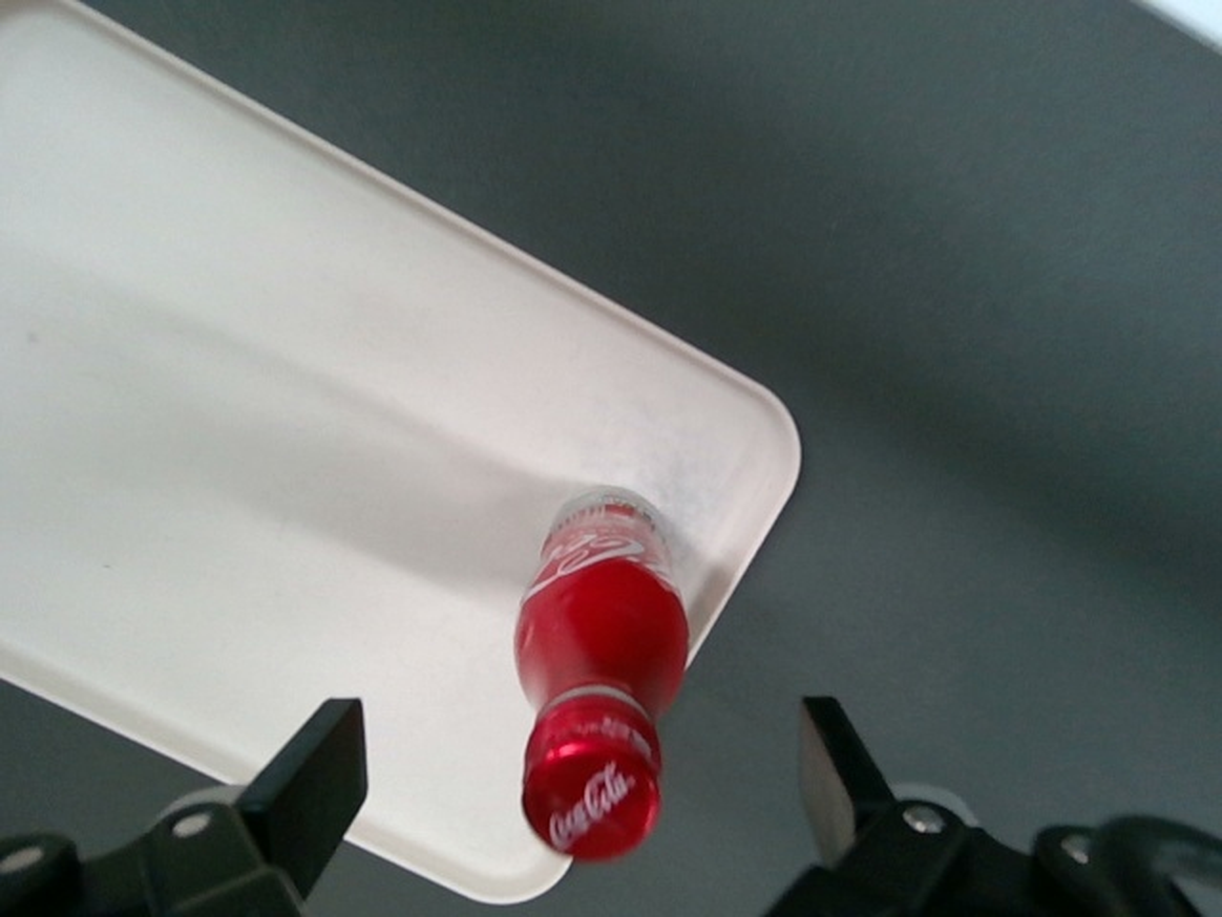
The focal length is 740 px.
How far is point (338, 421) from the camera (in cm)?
31.1
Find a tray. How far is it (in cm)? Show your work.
Location: (231, 421)
Opposite edges: (121, 733), (423, 197)
Size in pixels = sqrt((423 - 121)**2 + (733 - 197)**2) = 615 px
Real size ~ 27.3 cm
Distance = focal length * real size / size in pixels = 740 * 27.3 / 615 = 32.8 cm
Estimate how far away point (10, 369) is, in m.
0.30
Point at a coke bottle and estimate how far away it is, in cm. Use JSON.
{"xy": [598, 658], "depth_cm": 17.9}
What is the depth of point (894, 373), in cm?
31.5
